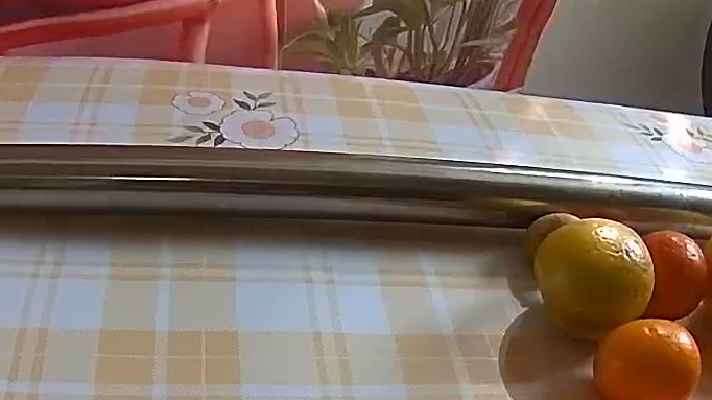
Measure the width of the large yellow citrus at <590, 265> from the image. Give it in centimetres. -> Maybe 4.4 centimetres.
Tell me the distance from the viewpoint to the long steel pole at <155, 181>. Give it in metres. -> 0.287 metres, roughly.
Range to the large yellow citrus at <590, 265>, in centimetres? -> Approximately 28.0 centimetres.
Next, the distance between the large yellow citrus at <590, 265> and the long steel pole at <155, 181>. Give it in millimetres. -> approx 167 millimetres
